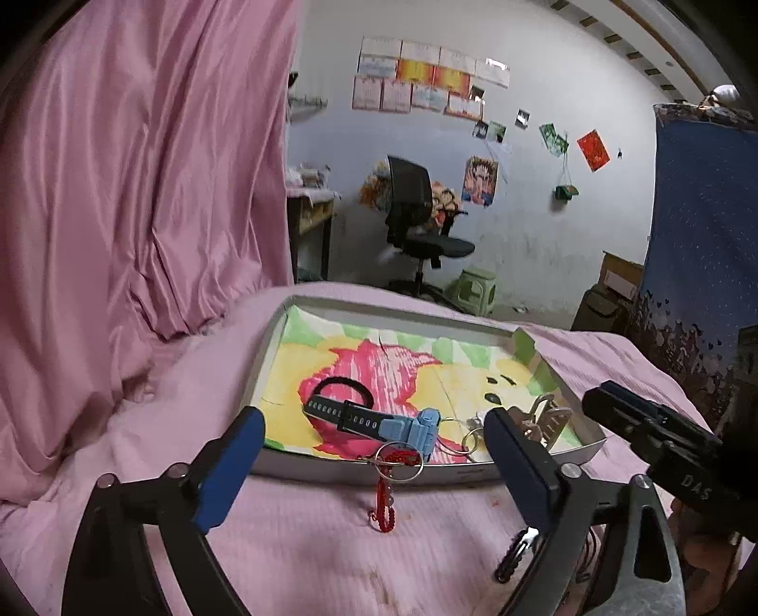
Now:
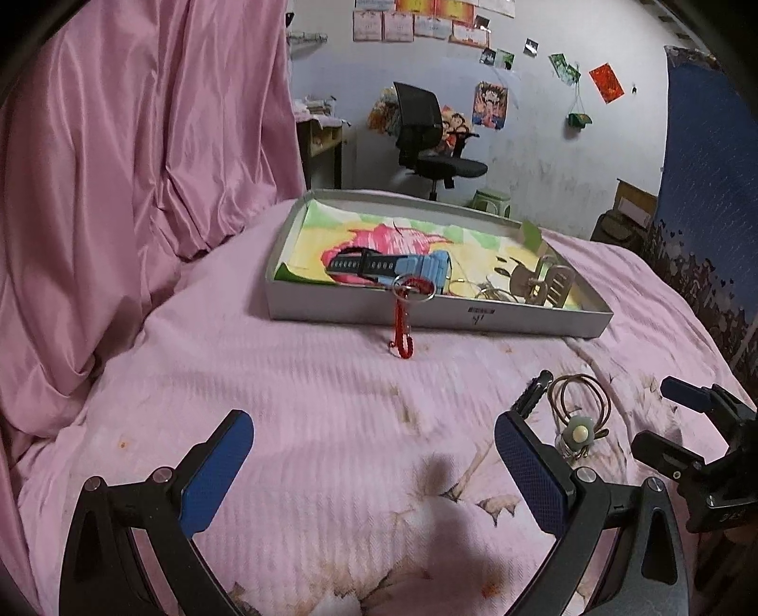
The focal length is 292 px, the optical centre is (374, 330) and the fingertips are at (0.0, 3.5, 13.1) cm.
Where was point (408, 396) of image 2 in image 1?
[388, 580]
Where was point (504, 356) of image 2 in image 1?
[490, 511]
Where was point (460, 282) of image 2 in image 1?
[448, 420]
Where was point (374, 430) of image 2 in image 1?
[352, 615]
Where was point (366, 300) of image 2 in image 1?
[346, 470]
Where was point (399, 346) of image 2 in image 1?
[380, 519]
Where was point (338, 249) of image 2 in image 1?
[318, 377]
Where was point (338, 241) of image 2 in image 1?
[319, 366]
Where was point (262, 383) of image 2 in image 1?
[237, 562]
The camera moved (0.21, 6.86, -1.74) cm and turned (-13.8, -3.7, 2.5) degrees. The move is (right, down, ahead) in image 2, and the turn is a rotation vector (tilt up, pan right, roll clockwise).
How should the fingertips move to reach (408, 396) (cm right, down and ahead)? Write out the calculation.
Match in image 1: (388, 580)
Lens distortion: too large to triangulate
Depth by eye ≈ 16.8 cm
Right of the camera = (x - centre x) × depth / focal length = (408 - 374) × 16.8 / 292 = 2.0 cm
Down from the camera = (y - centre y) × depth / focal length = (396 - 330) × 16.8 / 292 = 3.8 cm
Offset = (right, down, depth) - fingertips = (2.0, 3.8, 16.8) - (0.0, 3.5, 13.1) = (2.0, 0.3, 3.7) cm
Would the fingertips close on that exact spot? no
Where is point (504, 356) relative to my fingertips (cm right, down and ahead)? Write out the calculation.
Match in image 1: (490, 511)
Lens distortion: too large to triangulate
Depth by eye ≈ 21.7 cm
Right of the camera ≈ 10.4 cm
Down from the camera ≈ 2.1 cm
Offset = (right, down, depth) - fingertips = (10.4, 2.1, 21.7) - (0.0, 3.5, 13.1) = (10.4, -1.4, 8.6) cm
Would the fingertips close on that exact spot? no
